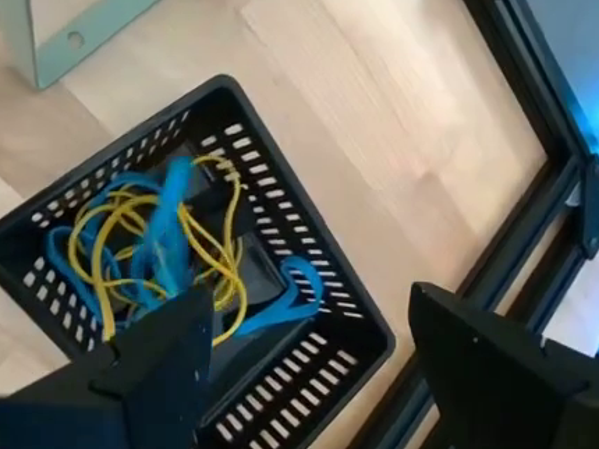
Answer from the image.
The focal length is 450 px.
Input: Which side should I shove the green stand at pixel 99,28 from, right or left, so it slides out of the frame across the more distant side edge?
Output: Left.
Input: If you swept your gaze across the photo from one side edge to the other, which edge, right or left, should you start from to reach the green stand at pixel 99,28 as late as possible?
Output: Right.
